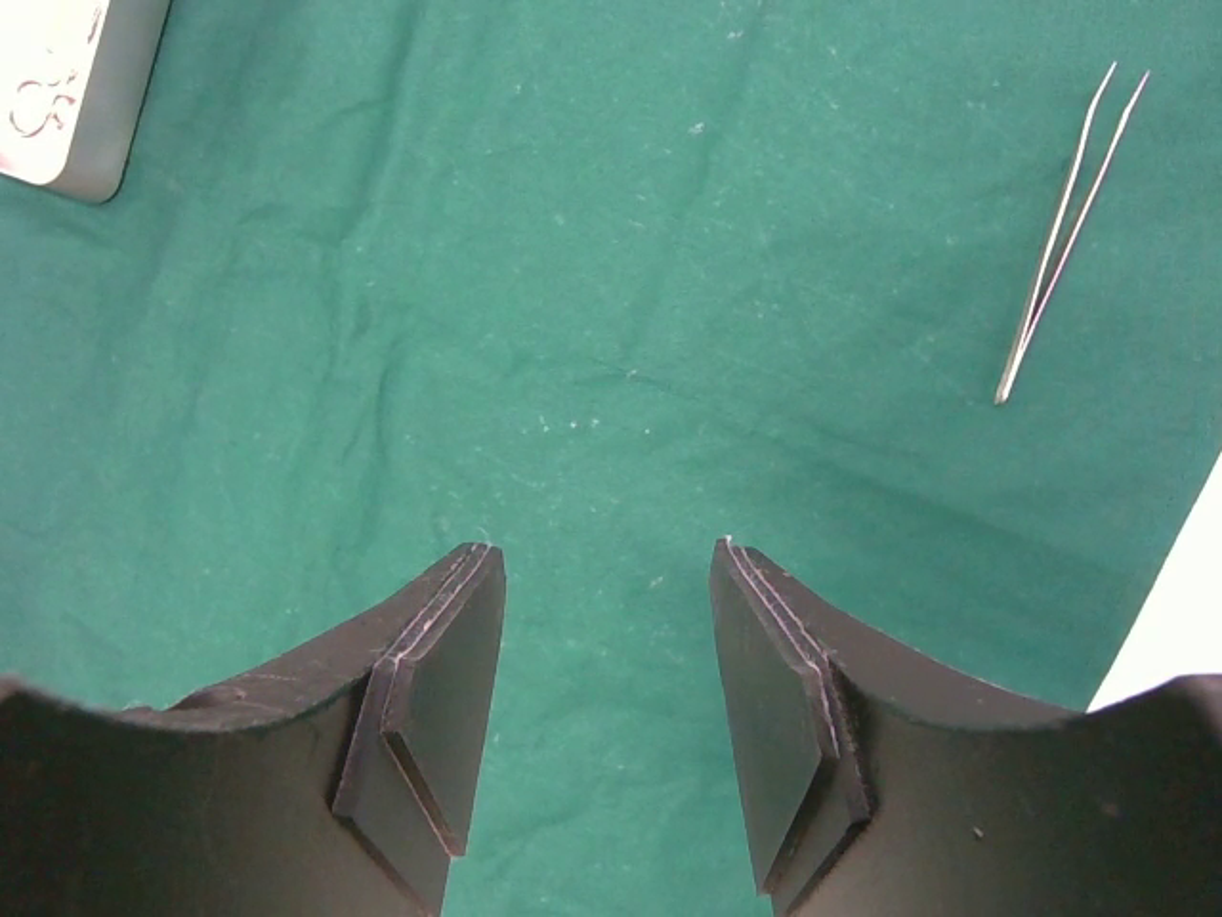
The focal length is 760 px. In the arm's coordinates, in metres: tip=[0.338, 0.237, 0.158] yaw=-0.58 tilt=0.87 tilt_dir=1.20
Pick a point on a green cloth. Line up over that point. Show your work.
Green cloth: pixel (600, 287)
Spot straight below the gripper: (689, 497)
Offset right in the picture ≈ -0.037 m
Offset up in the picture ≈ 0.084 m
Picture right, in the arm's axes = (cos(yaw), sin(yaw)) = (cos(-0.58), sin(-0.58)) = (0.836, -0.548)
Picture up, in the arm's axes = (-sin(yaw), cos(yaw)) = (0.548, 0.836)
Move = offset right * picture right + offset up * picture up = -0.037 * (0.836, -0.548) + 0.084 * (0.548, 0.836) = (0.015, 0.090) m
New position = tip + move = (0.338, 0.237) + (0.015, 0.090) = (0.353, 0.327) m
Length of the move = sqrt(0.015^2 + 0.090^2) = 0.091 m
Lined up already (within 0.02 m)? 0.091 >= 0.02, so no
